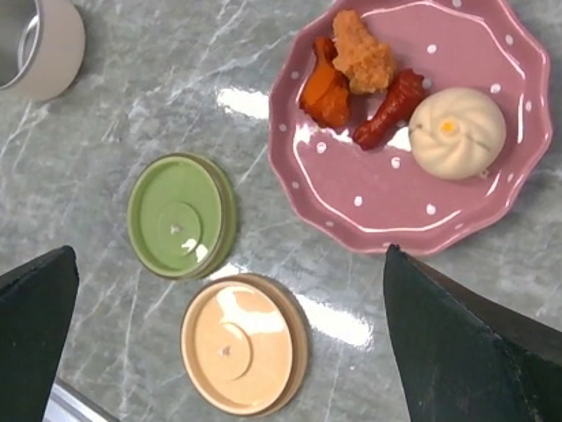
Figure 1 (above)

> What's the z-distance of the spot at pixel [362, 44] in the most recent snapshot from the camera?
36.7 centimeters
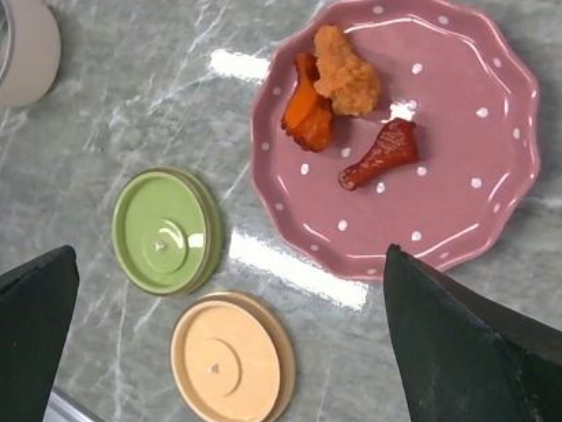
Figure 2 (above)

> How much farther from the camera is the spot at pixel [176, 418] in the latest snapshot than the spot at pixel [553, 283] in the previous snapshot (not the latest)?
13.3 centimeters
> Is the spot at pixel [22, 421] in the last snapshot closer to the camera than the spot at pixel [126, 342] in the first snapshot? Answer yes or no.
yes
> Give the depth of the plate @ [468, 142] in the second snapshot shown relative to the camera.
34.9 centimeters
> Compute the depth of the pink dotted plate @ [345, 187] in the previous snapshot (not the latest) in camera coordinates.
40.2 centimeters
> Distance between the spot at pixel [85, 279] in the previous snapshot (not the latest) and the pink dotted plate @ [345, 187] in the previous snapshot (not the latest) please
29.3 centimeters
